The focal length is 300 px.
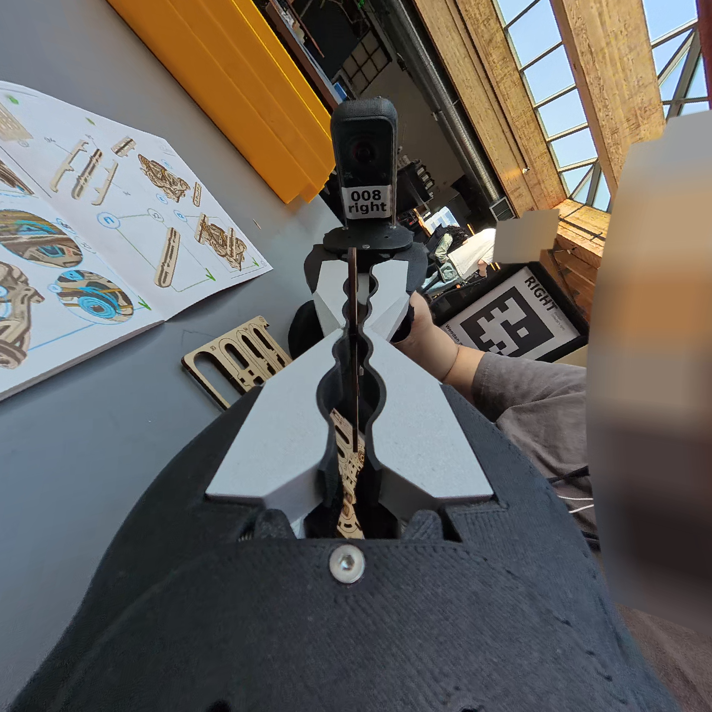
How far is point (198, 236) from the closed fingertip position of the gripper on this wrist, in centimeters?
15.8

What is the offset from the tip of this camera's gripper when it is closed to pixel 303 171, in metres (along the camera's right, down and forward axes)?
(-0.068, -0.228, 0.239)

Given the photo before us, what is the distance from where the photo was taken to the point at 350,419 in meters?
0.268

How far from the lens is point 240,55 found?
1.056 ft

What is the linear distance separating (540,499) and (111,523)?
0.144 m

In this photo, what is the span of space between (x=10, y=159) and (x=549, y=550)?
26.2 cm

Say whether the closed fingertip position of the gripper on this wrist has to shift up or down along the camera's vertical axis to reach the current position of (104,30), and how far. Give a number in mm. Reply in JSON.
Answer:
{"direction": "up", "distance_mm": 286}

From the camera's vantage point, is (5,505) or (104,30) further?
(104,30)

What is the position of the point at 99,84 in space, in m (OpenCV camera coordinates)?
(-0.200, -0.212, 0.233)

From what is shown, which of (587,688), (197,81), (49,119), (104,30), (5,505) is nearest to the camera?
(587,688)

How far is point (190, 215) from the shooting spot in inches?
9.22

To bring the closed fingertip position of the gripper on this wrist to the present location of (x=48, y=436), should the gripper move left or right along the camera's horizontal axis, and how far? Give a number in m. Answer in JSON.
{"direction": "left", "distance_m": 0.113}

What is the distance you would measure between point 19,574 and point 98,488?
2.9cm

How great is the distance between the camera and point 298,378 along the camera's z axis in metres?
0.099

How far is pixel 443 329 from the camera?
787 mm

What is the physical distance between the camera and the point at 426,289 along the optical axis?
2.880 m

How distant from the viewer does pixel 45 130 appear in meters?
0.162

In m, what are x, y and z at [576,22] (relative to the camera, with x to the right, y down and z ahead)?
(2.056, -3.113, 2.791)

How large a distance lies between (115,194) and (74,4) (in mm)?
243

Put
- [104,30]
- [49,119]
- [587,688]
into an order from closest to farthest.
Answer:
[587,688] < [49,119] < [104,30]

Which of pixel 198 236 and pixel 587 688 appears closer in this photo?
pixel 587 688

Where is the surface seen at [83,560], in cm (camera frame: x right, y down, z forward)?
(-9.4, 7.0, 10.2)

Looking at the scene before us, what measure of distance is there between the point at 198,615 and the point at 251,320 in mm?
205

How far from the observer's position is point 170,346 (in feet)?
0.556

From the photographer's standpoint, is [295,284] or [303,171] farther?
[303,171]

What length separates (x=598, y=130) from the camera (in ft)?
10.578
